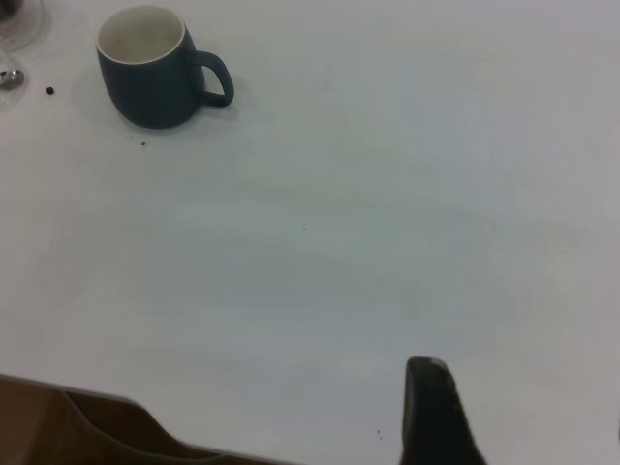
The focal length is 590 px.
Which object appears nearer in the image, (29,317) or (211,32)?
(29,317)

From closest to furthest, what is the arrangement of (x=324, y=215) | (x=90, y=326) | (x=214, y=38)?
(x=90, y=326), (x=324, y=215), (x=214, y=38)

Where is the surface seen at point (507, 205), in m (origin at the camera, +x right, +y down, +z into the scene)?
(0.183, -0.029, 0.535)

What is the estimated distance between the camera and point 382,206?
1.768ft

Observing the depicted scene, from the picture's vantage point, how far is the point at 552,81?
0.60m

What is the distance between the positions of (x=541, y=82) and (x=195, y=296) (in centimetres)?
40.5

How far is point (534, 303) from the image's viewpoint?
0.49 metres

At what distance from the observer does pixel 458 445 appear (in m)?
0.09

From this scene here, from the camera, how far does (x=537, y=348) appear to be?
1.546ft

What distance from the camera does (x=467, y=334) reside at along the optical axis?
478 mm

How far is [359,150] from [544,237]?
0.18 meters

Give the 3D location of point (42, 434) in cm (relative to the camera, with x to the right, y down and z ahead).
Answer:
(-48.0, 36.1, 108.9)

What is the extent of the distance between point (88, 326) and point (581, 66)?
1.775 feet

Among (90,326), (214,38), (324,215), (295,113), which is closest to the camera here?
(90,326)

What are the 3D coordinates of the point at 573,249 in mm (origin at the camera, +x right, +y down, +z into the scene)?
(231, 10, 512)

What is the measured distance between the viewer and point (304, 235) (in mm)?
527

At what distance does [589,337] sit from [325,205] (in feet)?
0.80

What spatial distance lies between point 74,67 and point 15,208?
17.7 centimetres

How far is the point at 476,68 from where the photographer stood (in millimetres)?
616

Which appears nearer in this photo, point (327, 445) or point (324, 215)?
point (327, 445)

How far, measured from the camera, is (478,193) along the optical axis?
54.3 centimetres

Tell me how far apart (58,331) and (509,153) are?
43.3 centimetres

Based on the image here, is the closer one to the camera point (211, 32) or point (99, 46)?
point (99, 46)
